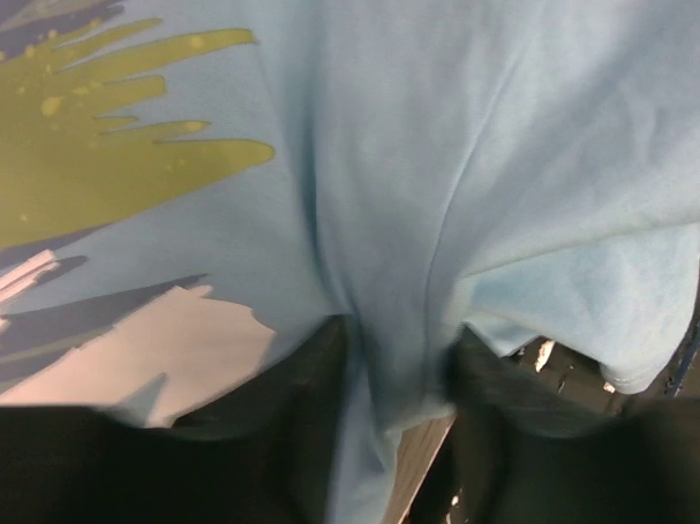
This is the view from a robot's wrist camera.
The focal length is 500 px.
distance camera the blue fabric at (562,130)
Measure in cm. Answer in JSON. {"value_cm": 12.1}
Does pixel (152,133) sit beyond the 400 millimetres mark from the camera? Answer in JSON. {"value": false}
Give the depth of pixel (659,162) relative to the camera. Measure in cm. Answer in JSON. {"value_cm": 11.1}
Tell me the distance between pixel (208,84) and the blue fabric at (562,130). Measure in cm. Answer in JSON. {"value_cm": 9.6}
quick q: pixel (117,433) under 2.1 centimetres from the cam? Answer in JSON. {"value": false}
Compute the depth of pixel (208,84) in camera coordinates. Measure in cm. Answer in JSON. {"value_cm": 14.3}
